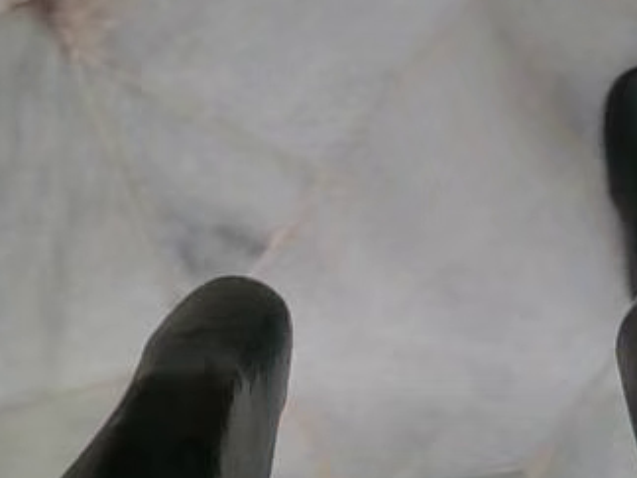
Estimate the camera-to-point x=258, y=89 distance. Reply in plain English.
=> Measured from the camera, point x=258, y=89 is 62.2 centimeters away.
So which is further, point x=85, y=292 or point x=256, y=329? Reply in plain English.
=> Of point x=85, y=292 and point x=256, y=329, the camera is farther from point x=85, y=292.
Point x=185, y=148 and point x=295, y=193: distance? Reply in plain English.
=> Point x=185, y=148 and point x=295, y=193 are 9.6 centimeters apart.
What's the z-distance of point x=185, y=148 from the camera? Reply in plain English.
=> Point x=185, y=148 has a depth from the camera of 64.4 centimeters.
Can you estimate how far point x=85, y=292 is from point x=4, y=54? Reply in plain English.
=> The vector from point x=4, y=54 to point x=85, y=292 has a length of 20.1 centimeters.
